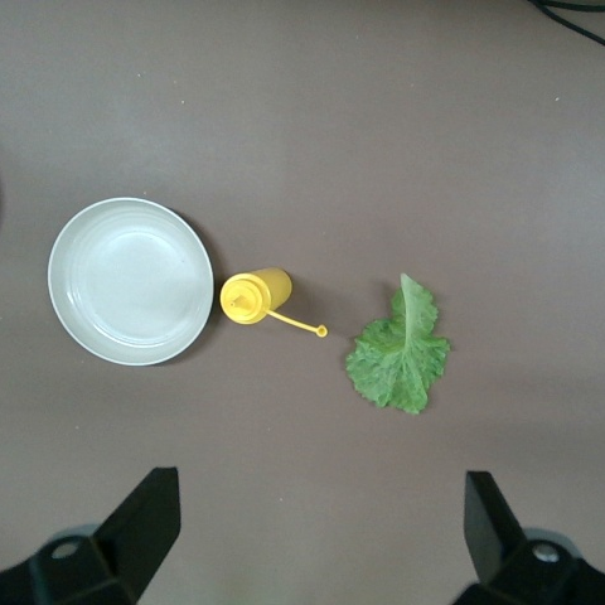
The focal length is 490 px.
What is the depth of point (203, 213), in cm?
58.1
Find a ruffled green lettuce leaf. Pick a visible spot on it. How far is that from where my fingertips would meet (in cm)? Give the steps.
Where the fingertips would meet: pixel (326, 482), depth ≈ 16.4 cm
Ruffled green lettuce leaf: pixel (398, 348), depth ≈ 57.8 cm
Ahead = object depth − fingertip depth = 57.8 − 16.4 = 41.4 cm
Right of the fingertips ≈ 5.8 cm
Down from the fingertips ≈ -0.8 cm
Distance = √(ahead² + right² + down²) = √(41.4² + 5.8² + (-0.8)²) = 41.8 cm
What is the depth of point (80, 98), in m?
0.567
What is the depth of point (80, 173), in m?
0.579
